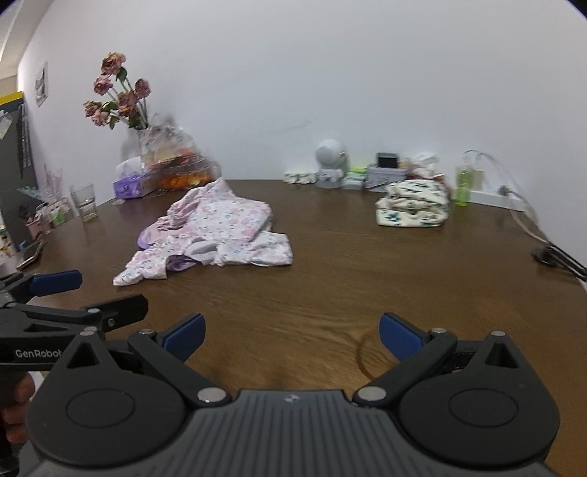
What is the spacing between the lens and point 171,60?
79.5 cm

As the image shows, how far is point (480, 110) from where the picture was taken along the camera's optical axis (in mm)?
515

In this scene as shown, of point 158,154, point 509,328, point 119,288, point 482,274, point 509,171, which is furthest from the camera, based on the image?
point 158,154

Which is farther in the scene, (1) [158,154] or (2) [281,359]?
(1) [158,154]

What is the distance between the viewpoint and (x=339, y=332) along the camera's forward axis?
270 millimetres

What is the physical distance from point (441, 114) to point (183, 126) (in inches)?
34.29

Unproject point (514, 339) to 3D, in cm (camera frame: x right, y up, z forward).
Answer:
(24.4, -10.0, 21.6)

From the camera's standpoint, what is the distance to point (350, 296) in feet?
1.052

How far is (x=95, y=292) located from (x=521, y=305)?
2.041 feet

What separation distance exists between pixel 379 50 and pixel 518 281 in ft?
2.076

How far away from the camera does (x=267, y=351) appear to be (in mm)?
255

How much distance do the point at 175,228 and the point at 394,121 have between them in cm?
59.9

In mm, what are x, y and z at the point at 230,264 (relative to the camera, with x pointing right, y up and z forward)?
(-94, -25, 405)

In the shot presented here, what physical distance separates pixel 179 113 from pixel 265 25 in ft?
1.522

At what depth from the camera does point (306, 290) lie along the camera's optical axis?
33.9 centimetres

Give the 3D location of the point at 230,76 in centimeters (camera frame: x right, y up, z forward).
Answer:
(-20.5, 56.1, 75.2)

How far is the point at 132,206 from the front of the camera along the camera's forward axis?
764mm

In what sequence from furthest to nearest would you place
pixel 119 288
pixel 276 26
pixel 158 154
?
pixel 158 154
pixel 276 26
pixel 119 288

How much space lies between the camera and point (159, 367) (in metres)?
0.063

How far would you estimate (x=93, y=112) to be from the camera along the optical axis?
0.754 metres

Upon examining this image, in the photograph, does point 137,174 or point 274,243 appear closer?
point 274,243

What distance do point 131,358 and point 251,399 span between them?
1.87 inches
